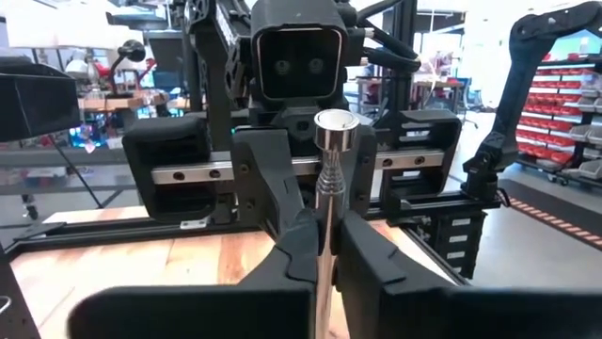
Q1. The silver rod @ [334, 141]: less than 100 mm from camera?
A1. yes

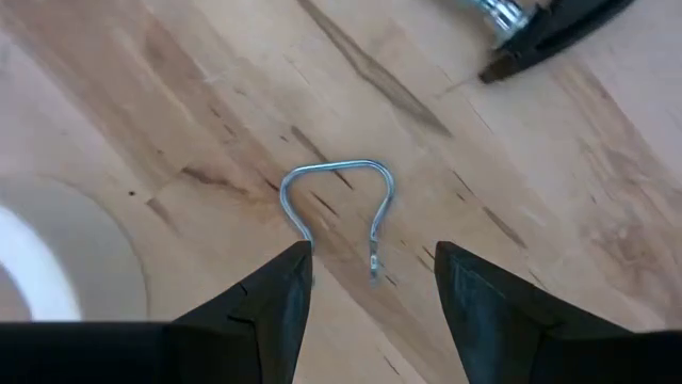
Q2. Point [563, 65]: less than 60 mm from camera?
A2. no

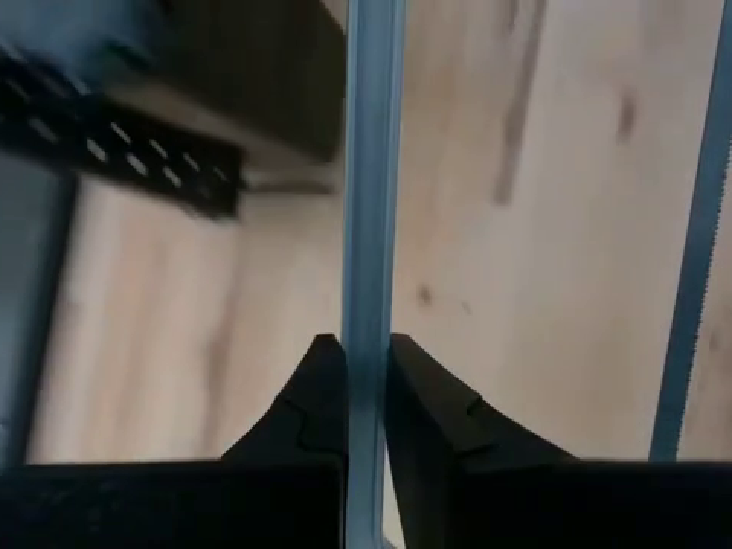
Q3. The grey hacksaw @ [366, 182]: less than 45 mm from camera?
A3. no

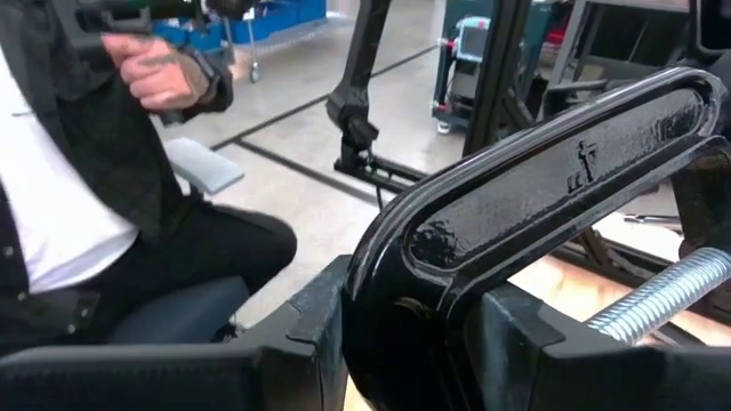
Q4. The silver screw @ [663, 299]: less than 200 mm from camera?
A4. yes

